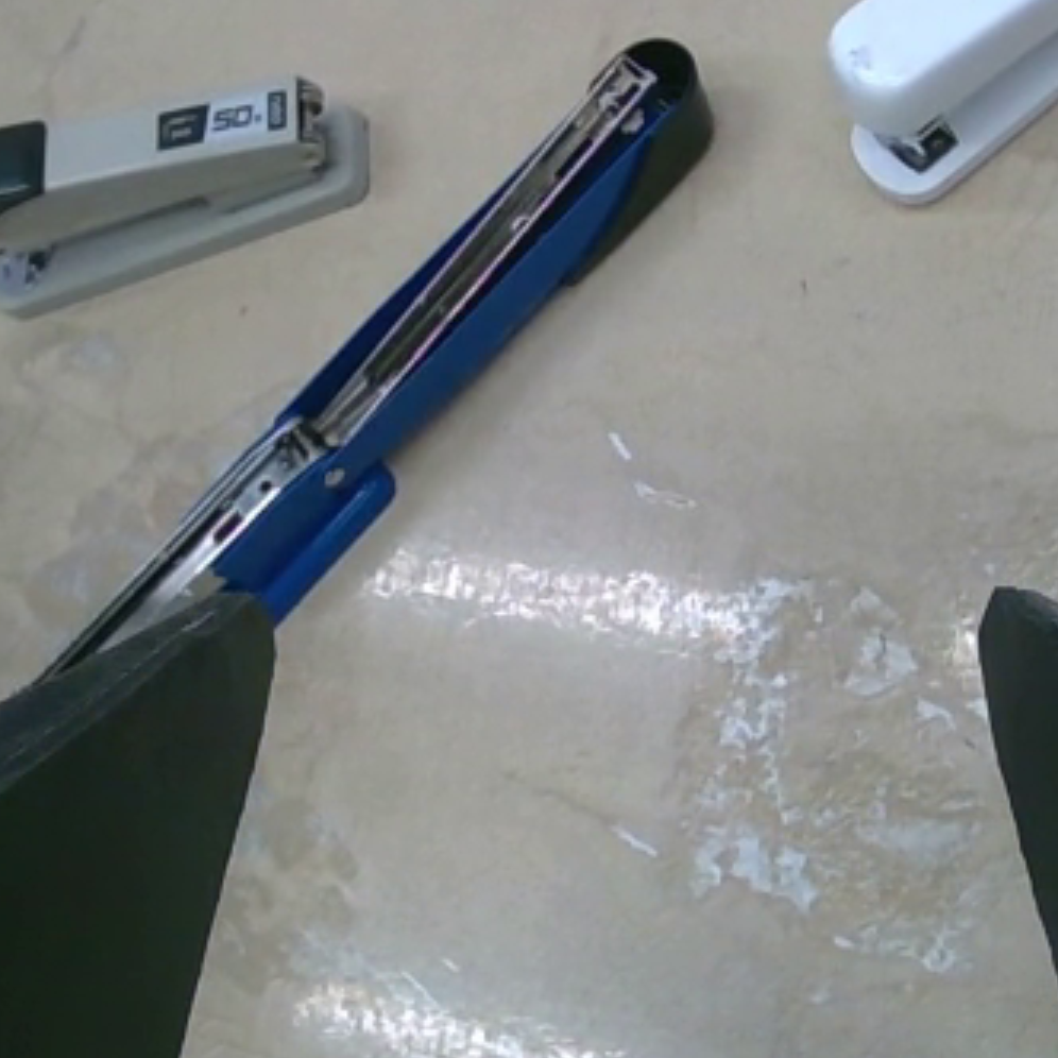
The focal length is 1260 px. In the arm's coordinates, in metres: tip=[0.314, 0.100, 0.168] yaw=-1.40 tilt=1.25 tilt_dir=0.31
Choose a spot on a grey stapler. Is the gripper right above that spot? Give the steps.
Grey stapler: pixel (78, 208)
Going straight down, the gripper lands at: (895, 759)
Gap right in the picture: about -0.226 m
Gap up in the picture: about 0.168 m
Picture right, in the arm's axes = (cos(yaw), sin(yaw)) = (cos(-1.40), sin(-1.40)) = (0.170, -0.985)
Picture up, in the arm's axes = (-sin(yaw), cos(yaw)) = (0.985, 0.170)
Move = gap right * picture right + gap up * picture up = -0.226 * (0.170, -0.985) + 0.168 * (0.985, 0.170) = (0.127, 0.251) m
Goal = tip + move = (0.314, 0.100) + (0.127, 0.251) = (0.441, 0.351) m
Distance to move = sqrt(0.127^2 + 0.251^2) = 0.281 m
Lined up (within 0.02 m)? 0.281 >= 0.02, so no
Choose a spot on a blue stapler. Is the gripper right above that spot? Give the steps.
Blue stapler: pixel (275, 521)
Going straight down, the gripper lands at: (895, 759)
Gap right in the picture: about -0.154 m
Gap up in the picture: about 0.065 m
Picture right, in the arm's axes = (cos(yaw), sin(yaw)) = (cos(-1.40), sin(-1.40)) = (0.170, -0.985)
Picture up, in the arm's axes = (-sin(yaw), cos(yaw)) = (0.985, 0.170)
Move = gap right * picture right + gap up * picture up = -0.154 * (0.170, -0.985) + 0.065 * (0.985, 0.170) = (0.038, 0.163) m
Goal = tip + move = (0.314, 0.100) + (0.038, 0.163) = (0.352, 0.263) m
Distance to move = sqrt(0.038^2 + 0.163^2) = 0.167 m
Lined up (within 0.02 m)? 0.167 >= 0.02, so no
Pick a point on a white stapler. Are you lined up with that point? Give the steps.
White stapler: pixel (970, 43)
Going straight down, the gripper lands at: (895, 759)
Gap right in the picture: about 0.038 m
Gap up in the picture: about 0.145 m
Picture right, in the arm's axes = (cos(yaw), sin(yaw)) = (cos(-1.40), sin(-1.40)) = (0.170, -0.985)
Picture up, in the arm's axes = (-sin(yaw), cos(yaw)) = (0.985, 0.170)
Move = gap right * picture right + gap up * picture up = 0.038 * (0.170, -0.985) + 0.145 * (0.985, 0.170) = (0.149, -0.013) m
Goal = tip + move = (0.314, 0.100) + (0.149, -0.013) = (0.463, 0.087) m
Distance to move = sqrt(0.149^2 + (-0.013)^2) = 0.150 m
Lined up (within 0.02 m)? 0.150 >= 0.02, so no
